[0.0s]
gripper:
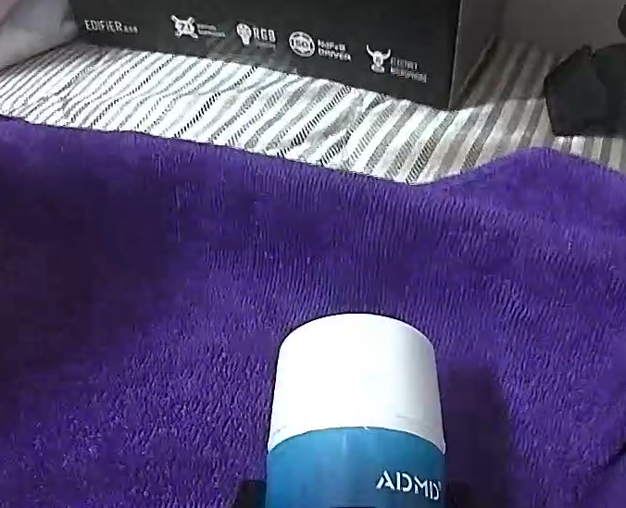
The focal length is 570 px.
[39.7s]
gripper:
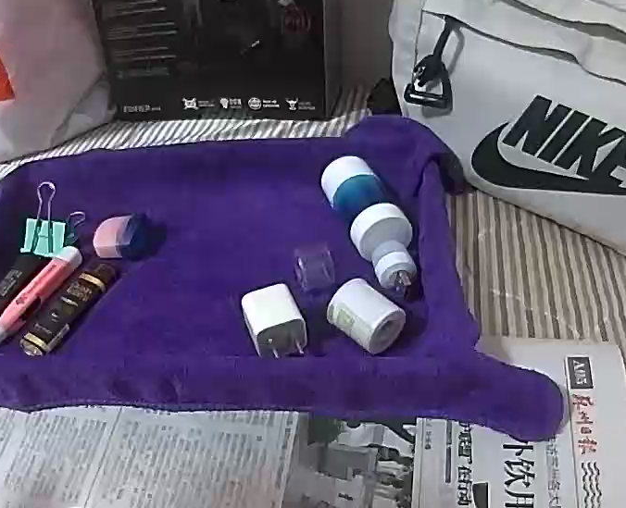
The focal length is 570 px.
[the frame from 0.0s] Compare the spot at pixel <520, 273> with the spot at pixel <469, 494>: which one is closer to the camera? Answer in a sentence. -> The spot at pixel <469, 494> is closer.
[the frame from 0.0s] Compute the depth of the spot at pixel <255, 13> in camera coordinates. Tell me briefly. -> Depth: 23.0cm.
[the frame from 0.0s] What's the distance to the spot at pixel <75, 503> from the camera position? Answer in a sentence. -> It's roughly 12.4cm from the lens.
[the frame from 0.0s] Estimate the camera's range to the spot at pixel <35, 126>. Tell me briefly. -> Close to 17.8cm.
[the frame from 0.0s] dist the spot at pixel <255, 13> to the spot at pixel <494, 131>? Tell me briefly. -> ~11.2cm
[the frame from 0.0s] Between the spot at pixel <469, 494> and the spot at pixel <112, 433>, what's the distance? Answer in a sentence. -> They're about 9.1cm apart.
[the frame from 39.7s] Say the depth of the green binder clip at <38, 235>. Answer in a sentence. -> The camera is 38.8cm from the green binder clip at <38, 235>.
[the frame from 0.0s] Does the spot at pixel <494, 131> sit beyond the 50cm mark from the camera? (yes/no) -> no
